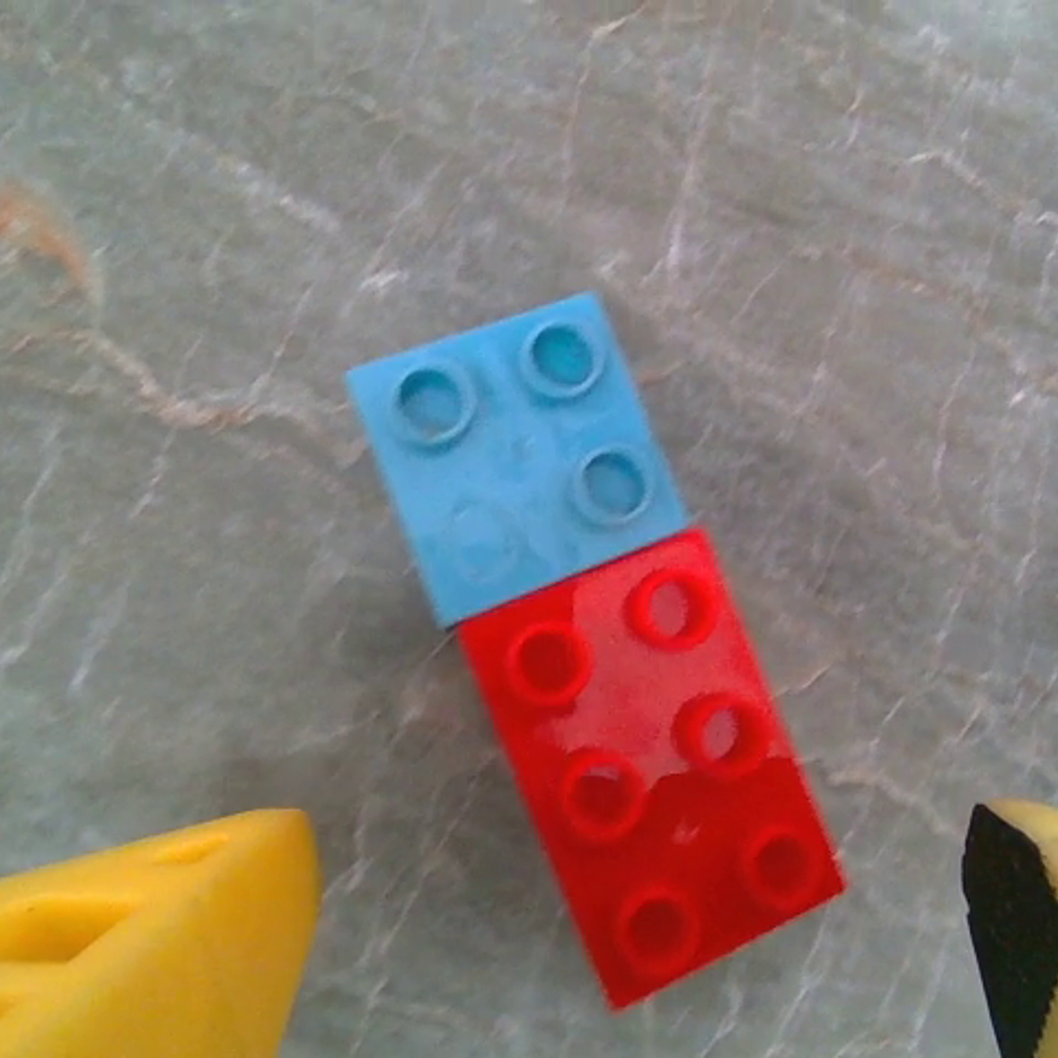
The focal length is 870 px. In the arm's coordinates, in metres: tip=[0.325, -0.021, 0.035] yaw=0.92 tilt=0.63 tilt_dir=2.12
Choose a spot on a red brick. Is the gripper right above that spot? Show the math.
Red brick: pixel (668, 761)
Spot straight below the gripper: (625, 842)
Gap right in the picture ≈ 0.005 m
Gap up in the picture ≈ 0.009 m
Picture right, in the arm's axes = (cos(yaw), sin(yaw)) = (cos(0.92), sin(0.92)) = (0.606, 0.796)
Picture up, in the arm's axes = (-sin(yaw), cos(yaw)) = (-0.796, 0.606)
Move = gap right × picture right + gap up × picture up = 0.005 × (0.606, 0.796) + 0.009 × (-0.796, 0.606) = (-0.004, 0.009) m
New position = tip + move = (0.325, -0.021) + (-0.004, 0.009) = (0.321, -0.012) m
Length of the move = √((-0.004)² + 0.009²) = 0.010 m
Lined up (within 0.02 m)? 0.010 < 0.02, so yes
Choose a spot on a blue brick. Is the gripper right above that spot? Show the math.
Blue brick: pixel (514, 452)
Spot straight below the gripper: (625, 842)
Gap right in the picture ≈ -0.013 m
Gap up in the picture ≈ 0.045 m
Picture right, in the arm's axes = (cos(yaw), sin(yaw)) = (cos(0.92), sin(0.92)) = (0.606, 0.796)
Picture up, in the arm's axes = (-sin(yaw), cos(yaw)) = (-0.796, 0.606)
Move = gap right × picture right + gap up × picture up = -0.013 × (0.606, 0.796) + 0.045 × (-0.796, 0.606) = (-0.044, 0.017) m
New position = tip + move = (0.325, -0.021) + (-0.044, 0.017) = (0.281, -0.004) m
Length of the move = √((-0.044)² + 0.017²) = 0.047 m
Lined up (within 0.02 m)? 0.047 ≥ 0.02, so no
